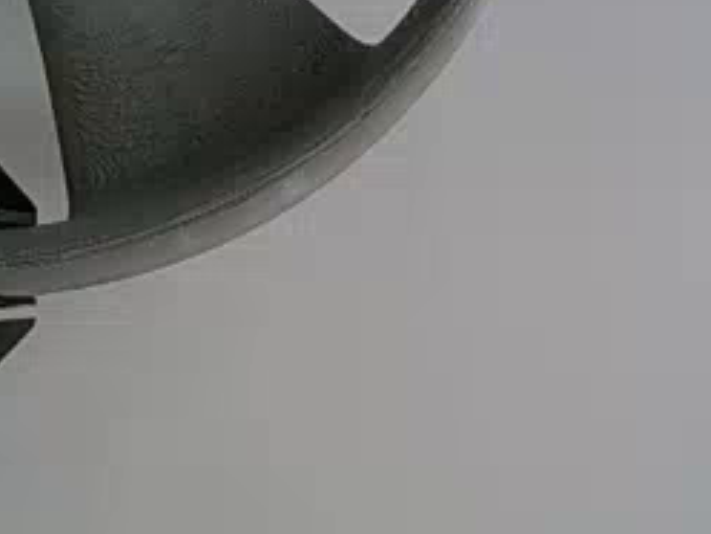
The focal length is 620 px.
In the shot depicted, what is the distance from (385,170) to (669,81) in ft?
0.636

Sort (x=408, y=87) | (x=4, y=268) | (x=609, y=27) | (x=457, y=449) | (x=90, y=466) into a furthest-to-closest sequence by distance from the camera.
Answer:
(x=609, y=27), (x=457, y=449), (x=90, y=466), (x=408, y=87), (x=4, y=268)

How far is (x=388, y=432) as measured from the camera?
1.223 ft

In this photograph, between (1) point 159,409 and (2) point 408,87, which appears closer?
(2) point 408,87

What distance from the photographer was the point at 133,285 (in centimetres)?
35.3

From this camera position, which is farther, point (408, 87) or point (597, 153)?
point (597, 153)

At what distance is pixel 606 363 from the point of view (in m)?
0.397

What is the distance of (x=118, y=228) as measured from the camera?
0.392 ft

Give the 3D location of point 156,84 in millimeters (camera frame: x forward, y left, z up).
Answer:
(143, 47, 43)

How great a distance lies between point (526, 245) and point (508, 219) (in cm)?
1.9

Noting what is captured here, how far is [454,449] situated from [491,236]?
13.0 centimetres

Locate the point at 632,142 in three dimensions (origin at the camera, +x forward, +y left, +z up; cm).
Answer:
(41.0, -17.2, 7.9)

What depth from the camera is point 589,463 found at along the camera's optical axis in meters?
0.391

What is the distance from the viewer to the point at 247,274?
0.364 metres

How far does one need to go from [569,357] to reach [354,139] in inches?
11.92

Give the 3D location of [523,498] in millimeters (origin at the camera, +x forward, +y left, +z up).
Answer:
(384, -99, -138)

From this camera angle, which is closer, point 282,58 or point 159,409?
point 282,58

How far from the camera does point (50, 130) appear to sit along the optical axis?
1.144 ft

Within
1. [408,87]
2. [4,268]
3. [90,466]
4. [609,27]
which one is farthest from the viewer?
[609,27]

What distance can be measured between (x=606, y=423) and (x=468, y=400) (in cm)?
8.7

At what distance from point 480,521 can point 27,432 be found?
0.271 metres

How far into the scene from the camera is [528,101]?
1.314ft

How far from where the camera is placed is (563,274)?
397mm
